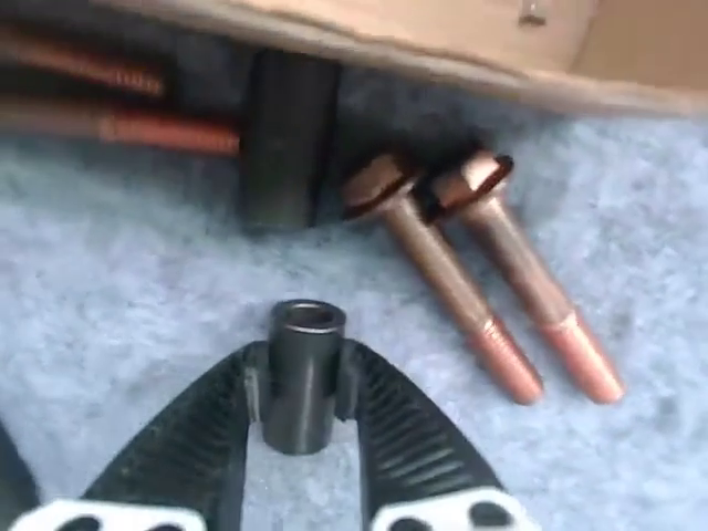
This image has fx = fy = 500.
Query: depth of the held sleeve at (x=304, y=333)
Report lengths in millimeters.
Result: About 106 mm
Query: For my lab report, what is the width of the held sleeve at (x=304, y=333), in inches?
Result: About 0.6 in
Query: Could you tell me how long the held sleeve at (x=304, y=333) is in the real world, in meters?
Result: About 0.036 m
